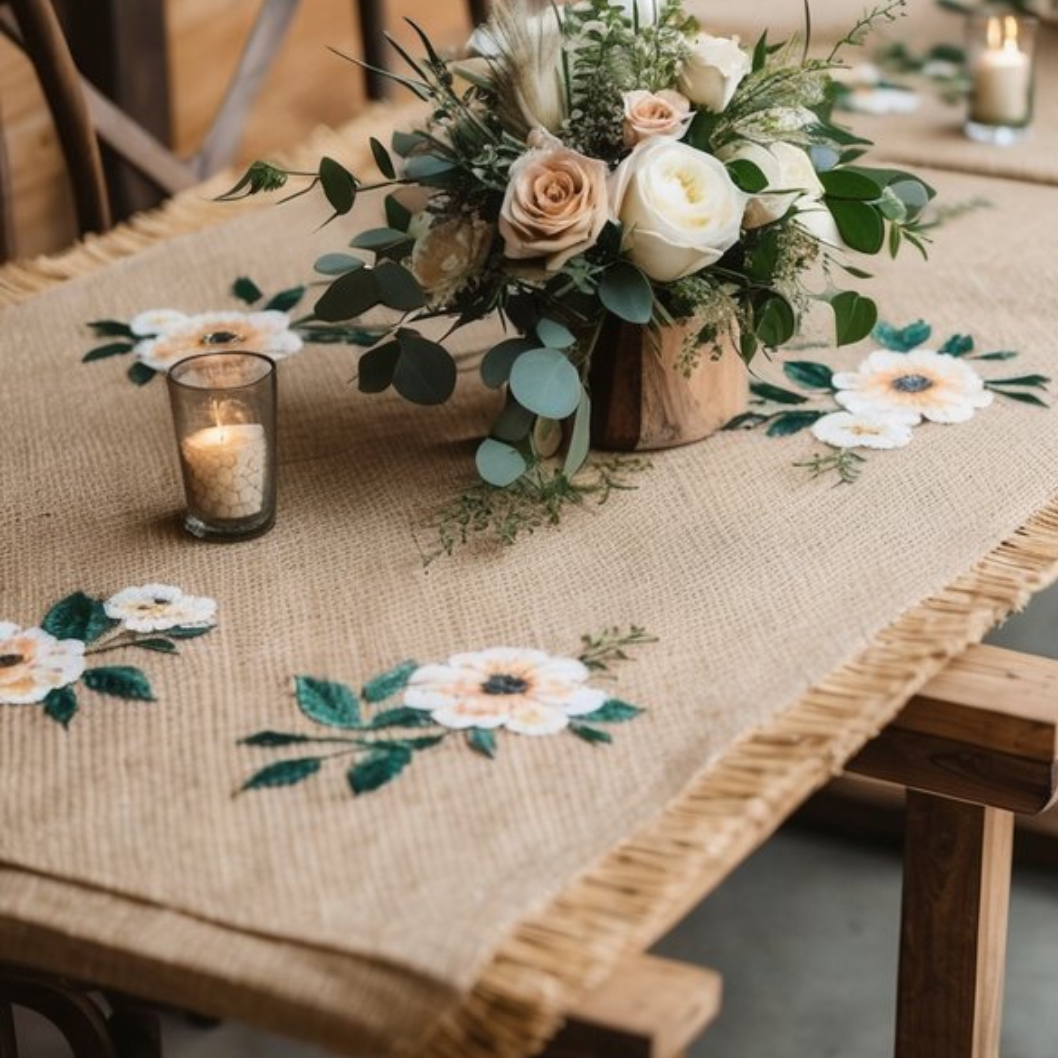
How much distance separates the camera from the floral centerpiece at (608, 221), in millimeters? Roughly 2089 millimeters.
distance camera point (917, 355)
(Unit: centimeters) Estimated at 235.3 centimeters.
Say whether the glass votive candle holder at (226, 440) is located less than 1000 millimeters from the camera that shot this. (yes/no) no
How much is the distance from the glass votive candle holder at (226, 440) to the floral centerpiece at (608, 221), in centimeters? Approximately 24.8 centimeters.
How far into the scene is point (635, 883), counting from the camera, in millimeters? Its depth is about 1824 millimeters.
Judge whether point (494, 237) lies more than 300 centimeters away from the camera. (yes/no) no
